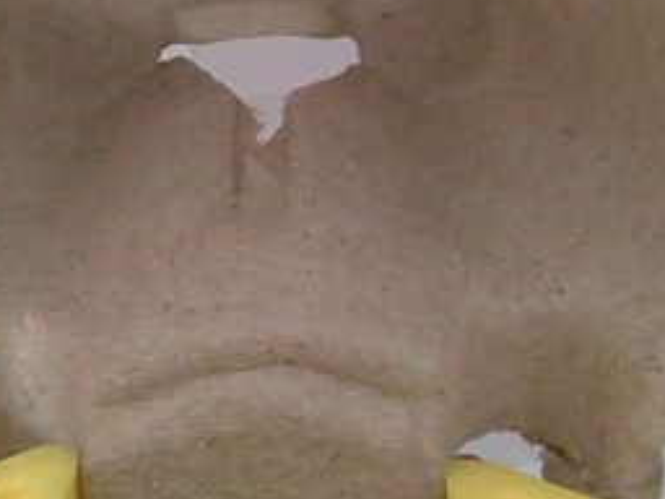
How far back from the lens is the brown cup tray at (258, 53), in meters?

Roughly 0.114 meters.

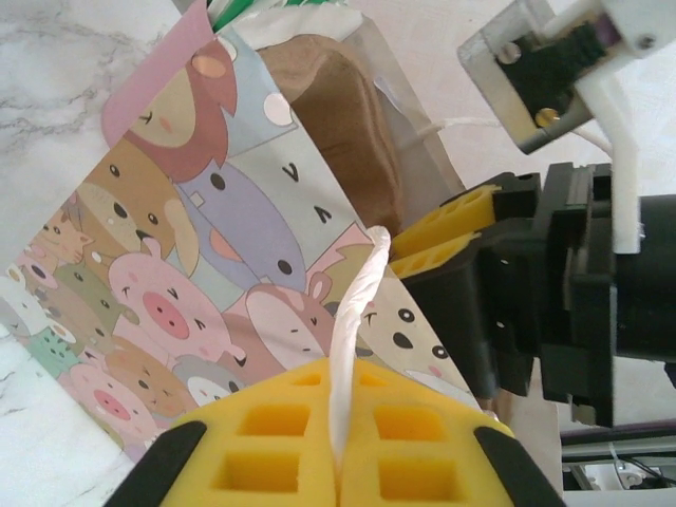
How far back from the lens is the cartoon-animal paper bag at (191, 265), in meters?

Roughly 0.171 meters.

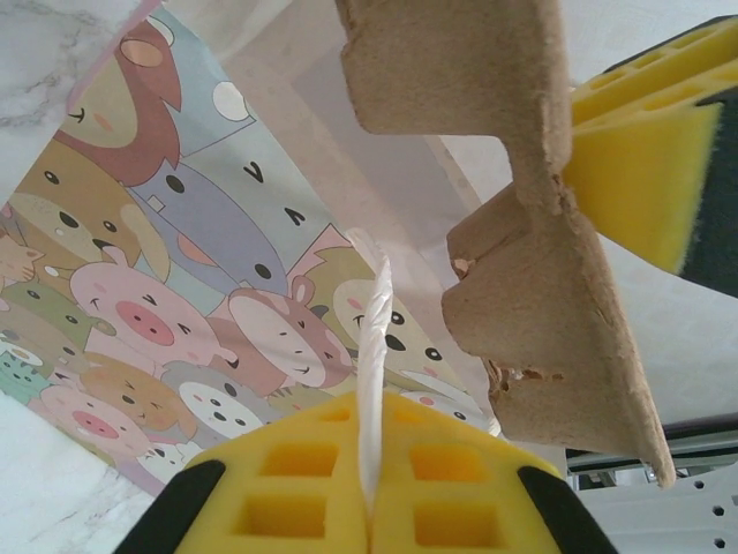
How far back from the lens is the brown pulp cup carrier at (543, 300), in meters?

Roughly 0.107 meters.

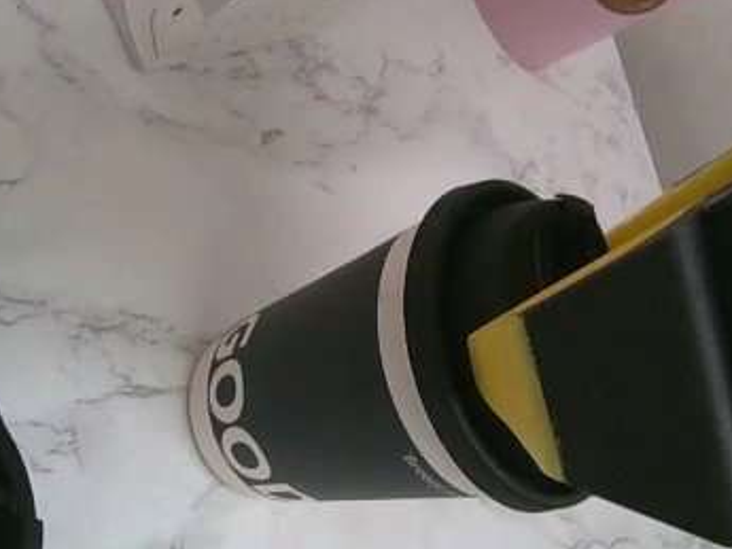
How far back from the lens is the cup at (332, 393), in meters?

Roughly 0.219 meters.

